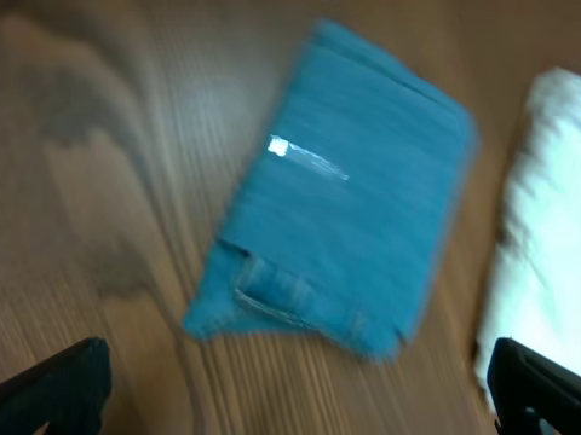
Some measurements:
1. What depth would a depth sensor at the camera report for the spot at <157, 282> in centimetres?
31.3
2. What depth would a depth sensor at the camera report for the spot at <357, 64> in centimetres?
31.5
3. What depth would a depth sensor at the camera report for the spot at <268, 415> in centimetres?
32.9
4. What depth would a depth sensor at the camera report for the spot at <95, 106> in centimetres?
30.6
